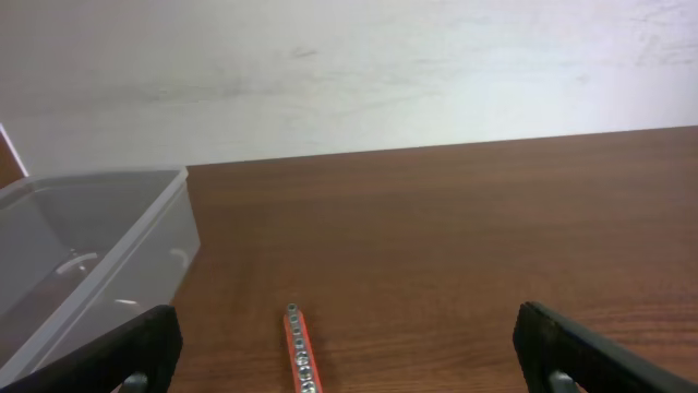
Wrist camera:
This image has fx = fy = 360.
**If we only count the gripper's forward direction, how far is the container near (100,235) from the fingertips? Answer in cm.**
27.9 centimetres.

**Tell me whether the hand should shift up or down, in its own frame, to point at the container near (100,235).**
Down.

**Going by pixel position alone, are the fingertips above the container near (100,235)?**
No.

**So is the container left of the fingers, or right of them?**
Left.

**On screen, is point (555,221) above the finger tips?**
Yes.

